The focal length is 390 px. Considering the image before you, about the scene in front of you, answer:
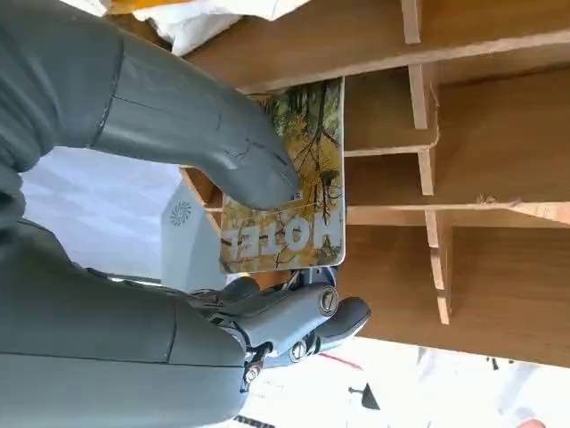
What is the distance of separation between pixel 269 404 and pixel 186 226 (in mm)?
4269

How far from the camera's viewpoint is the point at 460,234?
192 mm

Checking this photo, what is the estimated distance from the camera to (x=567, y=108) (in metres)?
0.122

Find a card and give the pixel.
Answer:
(313,144)

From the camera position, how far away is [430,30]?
9.8 cm

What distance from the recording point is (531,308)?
0.165 metres

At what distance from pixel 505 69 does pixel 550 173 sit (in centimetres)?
4.3

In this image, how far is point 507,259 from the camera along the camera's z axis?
0.584ft

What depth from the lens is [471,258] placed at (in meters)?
0.185

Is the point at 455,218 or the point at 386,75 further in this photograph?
the point at 455,218

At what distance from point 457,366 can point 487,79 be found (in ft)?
2.131

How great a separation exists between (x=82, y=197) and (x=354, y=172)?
3.518 metres

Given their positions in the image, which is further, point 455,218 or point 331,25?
point 455,218

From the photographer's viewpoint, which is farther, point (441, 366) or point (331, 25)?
point (441, 366)

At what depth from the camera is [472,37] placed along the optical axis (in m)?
0.093

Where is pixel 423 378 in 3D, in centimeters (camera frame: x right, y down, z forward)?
(23.8, 28.3, 65.5)

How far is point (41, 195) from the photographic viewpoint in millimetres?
3398

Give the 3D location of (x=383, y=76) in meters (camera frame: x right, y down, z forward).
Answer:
(0.034, -0.048, 0.133)
